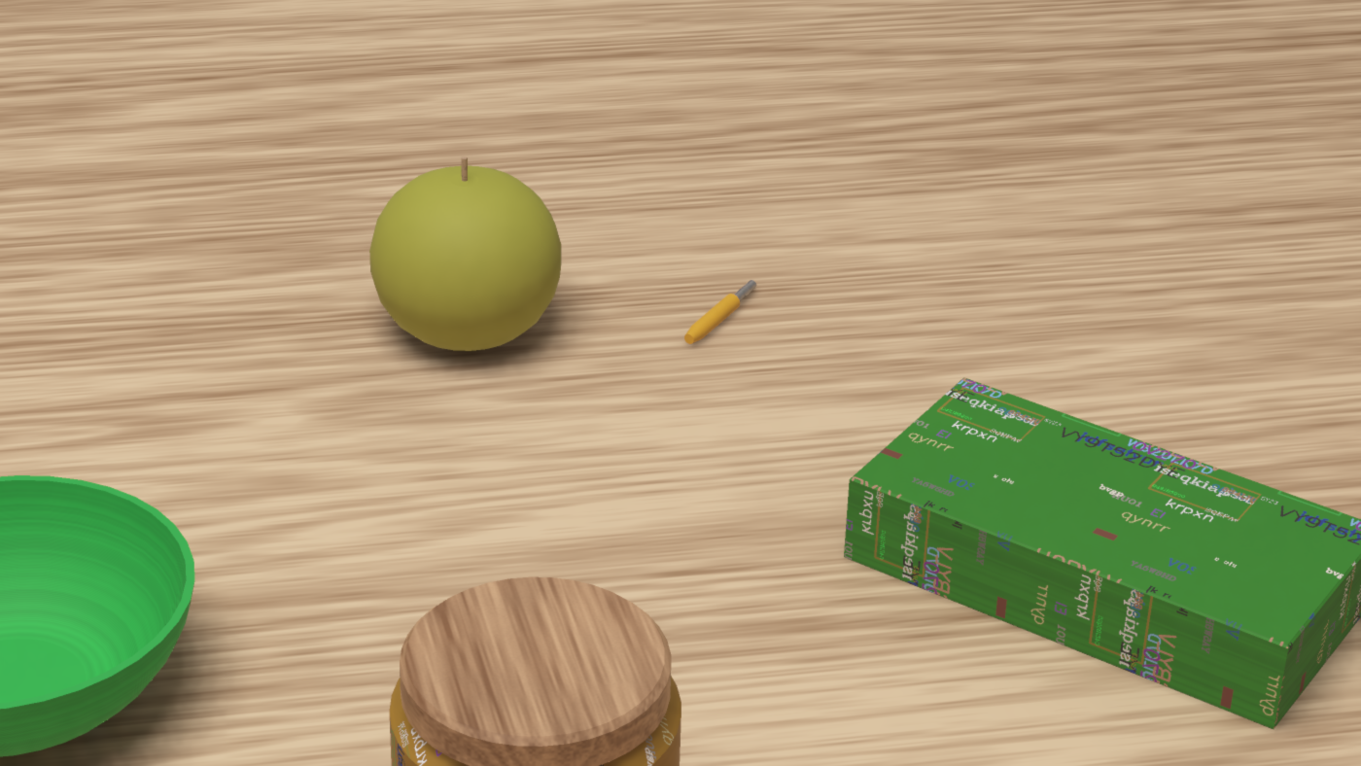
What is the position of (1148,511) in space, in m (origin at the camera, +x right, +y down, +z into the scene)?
(0.170, 0.047, 1.007)

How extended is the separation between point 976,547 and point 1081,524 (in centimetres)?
3.9

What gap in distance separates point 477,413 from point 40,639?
21.5 centimetres

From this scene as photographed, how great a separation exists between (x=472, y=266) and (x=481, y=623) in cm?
30.2

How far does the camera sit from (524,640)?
0.83 m

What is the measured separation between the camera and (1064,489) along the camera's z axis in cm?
101.8

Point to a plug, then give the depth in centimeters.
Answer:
(717,314), 117.7 centimeters

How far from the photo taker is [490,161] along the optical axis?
51.25 inches

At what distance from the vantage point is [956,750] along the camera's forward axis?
94.7cm

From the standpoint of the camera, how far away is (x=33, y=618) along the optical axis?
3.240 ft

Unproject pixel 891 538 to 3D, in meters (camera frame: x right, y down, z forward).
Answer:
(0.078, 0.057, 1.022)

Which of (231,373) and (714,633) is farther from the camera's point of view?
(231,373)

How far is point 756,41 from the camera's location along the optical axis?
1.42 m

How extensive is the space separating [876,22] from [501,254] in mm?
395

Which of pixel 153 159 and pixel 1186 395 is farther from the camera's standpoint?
pixel 153 159

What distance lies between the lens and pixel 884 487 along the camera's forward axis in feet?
3.33

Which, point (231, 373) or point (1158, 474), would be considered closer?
point (1158, 474)

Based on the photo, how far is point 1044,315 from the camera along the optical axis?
119.6 cm
